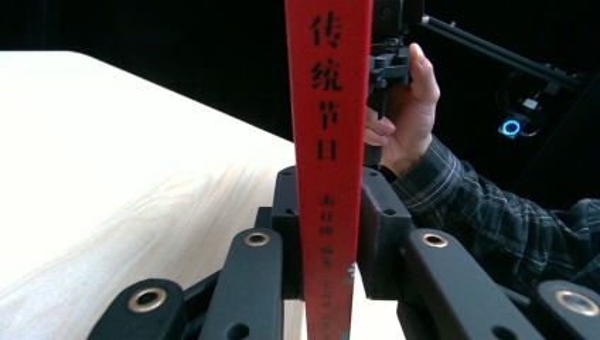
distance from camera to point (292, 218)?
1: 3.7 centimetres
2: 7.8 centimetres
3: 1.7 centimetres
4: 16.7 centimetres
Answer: 2: 7.8 centimetres
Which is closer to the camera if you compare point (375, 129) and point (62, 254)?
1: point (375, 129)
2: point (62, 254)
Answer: 2: point (62, 254)
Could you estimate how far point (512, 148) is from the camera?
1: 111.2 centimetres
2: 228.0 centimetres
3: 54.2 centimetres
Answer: 1: 111.2 centimetres
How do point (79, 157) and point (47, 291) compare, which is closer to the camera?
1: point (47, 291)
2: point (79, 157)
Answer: 1: point (47, 291)
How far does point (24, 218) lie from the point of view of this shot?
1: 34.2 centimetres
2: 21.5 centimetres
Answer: 2: 21.5 centimetres
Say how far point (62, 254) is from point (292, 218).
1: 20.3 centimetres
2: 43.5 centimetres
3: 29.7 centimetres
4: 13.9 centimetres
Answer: 1: 20.3 centimetres
